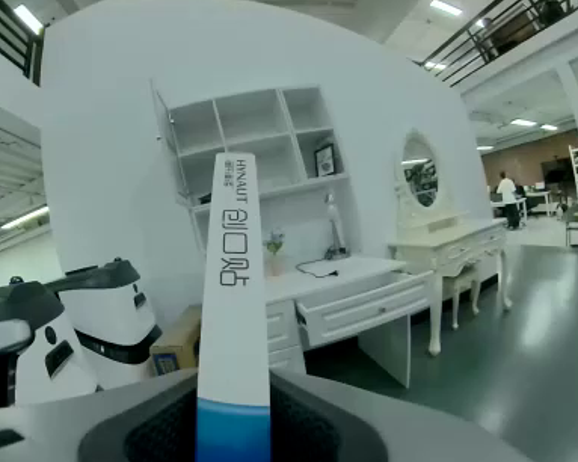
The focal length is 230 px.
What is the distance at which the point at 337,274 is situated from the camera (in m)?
1.14

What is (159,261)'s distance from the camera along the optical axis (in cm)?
136.1

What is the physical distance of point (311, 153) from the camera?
5.217ft

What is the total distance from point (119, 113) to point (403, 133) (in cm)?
224.3

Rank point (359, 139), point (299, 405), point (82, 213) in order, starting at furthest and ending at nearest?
1. point (359, 139)
2. point (82, 213)
3. point (299, 405)

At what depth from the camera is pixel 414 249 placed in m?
1.55

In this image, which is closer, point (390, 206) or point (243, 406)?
point (243, 406)

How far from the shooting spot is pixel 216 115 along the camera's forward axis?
125.4 centimetres

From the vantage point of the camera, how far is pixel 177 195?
939 mm

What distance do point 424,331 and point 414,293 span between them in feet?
3.71

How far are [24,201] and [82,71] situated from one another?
200.2cm

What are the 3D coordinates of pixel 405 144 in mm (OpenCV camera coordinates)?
(961, -708, 1813)

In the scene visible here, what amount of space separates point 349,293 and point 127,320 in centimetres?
104.8

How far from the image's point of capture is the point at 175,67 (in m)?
1.42

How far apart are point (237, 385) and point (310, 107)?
5.903ft

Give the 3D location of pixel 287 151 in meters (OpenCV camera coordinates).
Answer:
(0.000, -0.514, 1.474)

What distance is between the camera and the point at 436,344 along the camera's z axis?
1.38 meters

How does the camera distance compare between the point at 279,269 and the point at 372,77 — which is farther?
the point at 372,77

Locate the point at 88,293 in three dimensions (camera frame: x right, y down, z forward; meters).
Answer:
(-0.878, 0.266, 0.735)

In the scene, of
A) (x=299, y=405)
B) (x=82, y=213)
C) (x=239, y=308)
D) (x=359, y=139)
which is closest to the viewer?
(x=299, y=405)

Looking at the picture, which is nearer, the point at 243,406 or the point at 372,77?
the point at 243,406

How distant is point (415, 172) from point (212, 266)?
217.1 cm

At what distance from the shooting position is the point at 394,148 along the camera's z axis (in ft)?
5.96
